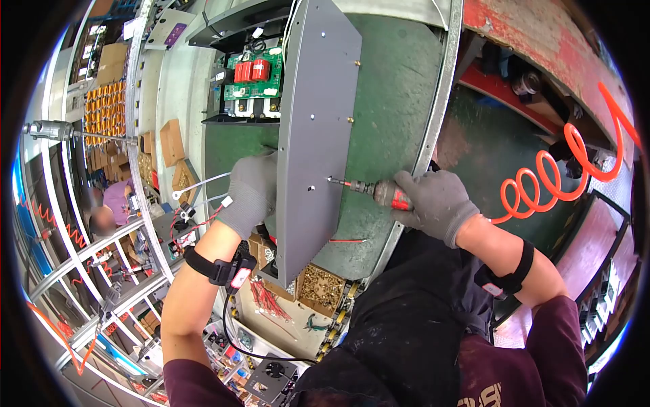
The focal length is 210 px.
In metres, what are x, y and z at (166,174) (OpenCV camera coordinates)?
(-0.830, -0.170, 0.803)

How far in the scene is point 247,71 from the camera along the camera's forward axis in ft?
0.690

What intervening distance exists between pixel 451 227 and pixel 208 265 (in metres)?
0.314

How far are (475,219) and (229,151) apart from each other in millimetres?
601

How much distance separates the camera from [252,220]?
26.1 cm

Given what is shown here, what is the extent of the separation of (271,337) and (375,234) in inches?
42.40

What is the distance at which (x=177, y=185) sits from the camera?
2.330ft

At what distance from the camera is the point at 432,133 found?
0.319 metres

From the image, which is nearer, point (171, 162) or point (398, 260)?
point (398, 260)

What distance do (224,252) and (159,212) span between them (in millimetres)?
930

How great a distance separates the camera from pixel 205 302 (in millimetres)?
225

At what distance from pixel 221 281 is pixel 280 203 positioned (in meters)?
0.135

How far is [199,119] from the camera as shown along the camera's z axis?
21.76 inches

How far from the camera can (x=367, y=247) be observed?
45.3 cm

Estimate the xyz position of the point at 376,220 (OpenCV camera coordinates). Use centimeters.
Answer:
(9.4, 2.7, 42.2)

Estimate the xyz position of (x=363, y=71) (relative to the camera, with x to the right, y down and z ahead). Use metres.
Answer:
(0.060, -0.251, 0.322)

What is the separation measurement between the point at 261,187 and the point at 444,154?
3.461 ft

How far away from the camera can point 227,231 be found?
0.246 meters

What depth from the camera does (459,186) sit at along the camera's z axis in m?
0.245
